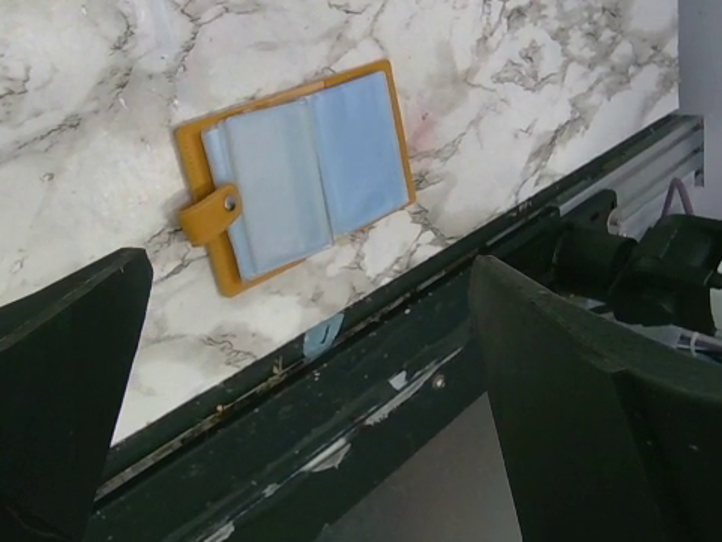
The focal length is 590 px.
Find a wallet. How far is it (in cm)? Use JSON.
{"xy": [299, 167], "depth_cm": 35.2}
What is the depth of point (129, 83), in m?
0.295
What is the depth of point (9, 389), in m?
0.086
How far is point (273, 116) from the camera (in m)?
0.337
